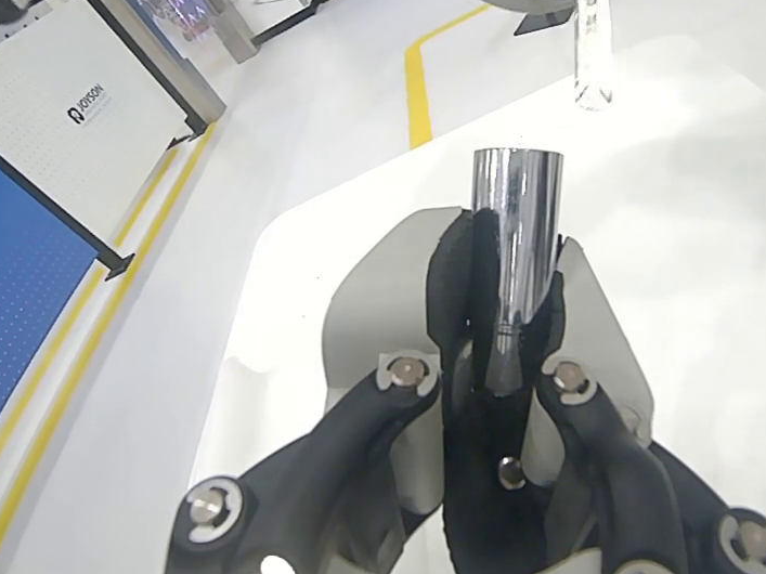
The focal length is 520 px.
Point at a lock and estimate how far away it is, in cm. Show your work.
Position in the image: (520, 217)
Edge pixels: (507, 395), (519, 147)
Apparent span = sqrt((519 - 507)**2 + (395 - 147)**2) = 248 px
Actual span ~ 5.2 cm
Distance from the camera = focal length * actual span / apparent span = 520 * 5.2 / 248 = 10.9 cm
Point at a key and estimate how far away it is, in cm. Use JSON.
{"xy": [589, 48], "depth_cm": 11.7}
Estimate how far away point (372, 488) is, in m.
0.081
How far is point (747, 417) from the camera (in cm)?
29.2
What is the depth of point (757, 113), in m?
0.450
